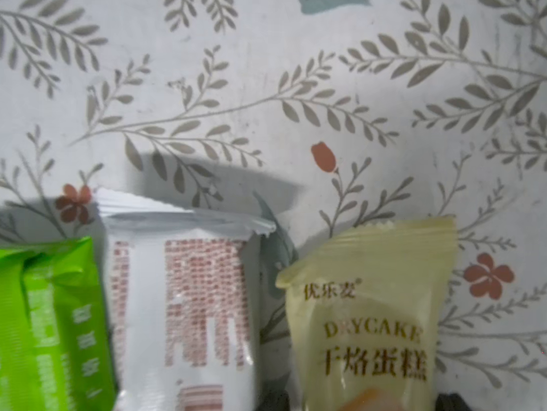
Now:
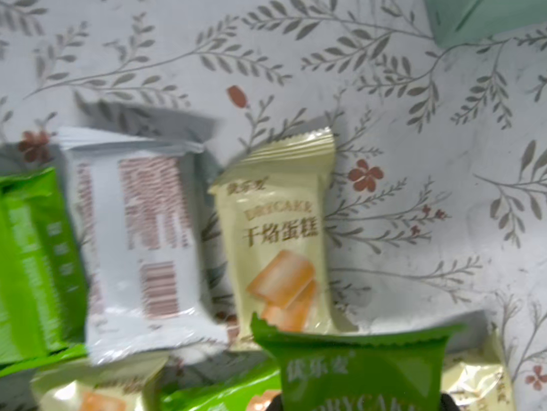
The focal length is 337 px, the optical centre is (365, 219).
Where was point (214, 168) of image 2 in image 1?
[286, 249]
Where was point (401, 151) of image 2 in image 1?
[542, 245]
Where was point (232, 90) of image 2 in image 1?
[318, 148]
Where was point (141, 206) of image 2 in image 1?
[188, 304]
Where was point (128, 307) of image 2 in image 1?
out of view
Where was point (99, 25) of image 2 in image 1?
[164, 60]
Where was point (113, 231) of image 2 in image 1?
[149, 337]
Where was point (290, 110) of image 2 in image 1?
[392, 179]
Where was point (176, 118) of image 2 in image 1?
[244, 179]
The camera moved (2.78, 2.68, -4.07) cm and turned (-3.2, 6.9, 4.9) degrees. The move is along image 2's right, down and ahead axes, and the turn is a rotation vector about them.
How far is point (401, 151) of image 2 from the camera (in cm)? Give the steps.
Match in image 1: (542, 245)
Lens distortion: small
Without the rotation = (542, 245) rotated by (3.2, -6.9, -4.9) degrees = (494, 213)
Disparity in x = 494 − 401 = 93 px
Pixels from centre = 494 − 365 = 129 px
Depth = (focal length × move right − pixels from centre × move ahead) ÷ disparity = (337 × 2.78 − 129 × (-4.07)) ÷ 93 = (936.86 − (-525.03)) ÷ 93 = 1461.89 ÷ 93 = 15.7 cm
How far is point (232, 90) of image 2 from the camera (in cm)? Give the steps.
Match in image 1: (318, 148)
Lens distortion: small, but non-square pixels can throw off triangulation
Depth by eye ≈ 14.8 cm
